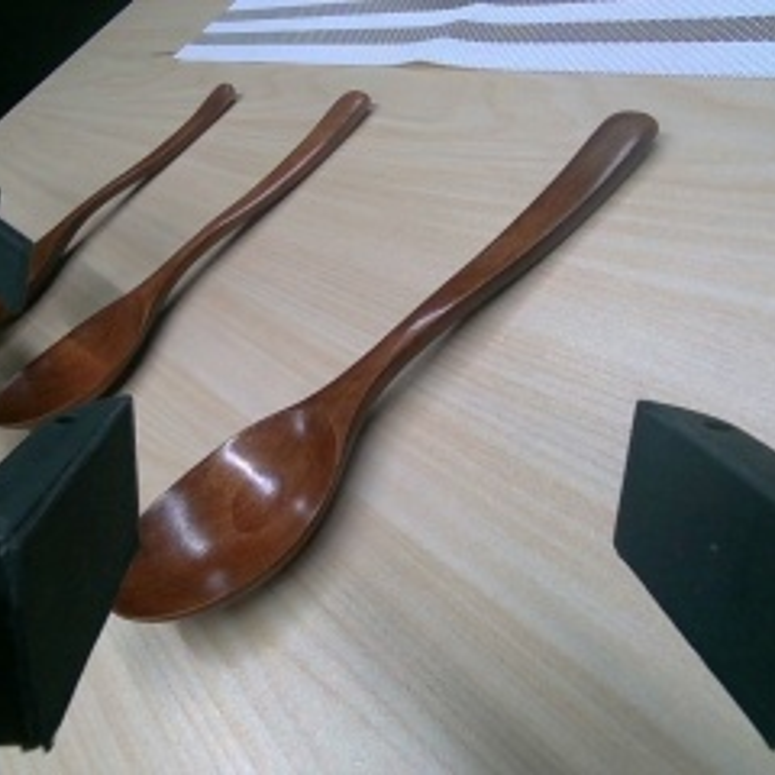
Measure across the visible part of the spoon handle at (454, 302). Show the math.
Actual size ≈ 11.4 cm
Edges: (337, 414), (652, 116)
Size in pixels = sqrt((652 - 337)^2 + (414 - 116)^2) = 434 px
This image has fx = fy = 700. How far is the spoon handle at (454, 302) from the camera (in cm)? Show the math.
Distance from the camera = focal length * actual size / size in pixels = 700 * 11.4 / 434 = 18.4 cm
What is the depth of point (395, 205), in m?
0.229
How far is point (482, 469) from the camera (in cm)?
15.3
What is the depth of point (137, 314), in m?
0.245
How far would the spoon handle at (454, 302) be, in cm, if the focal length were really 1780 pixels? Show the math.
Distance from the camera = focal length * actual size / size in pixels = 1780 * 11.4 / 434 = 46.8 cm
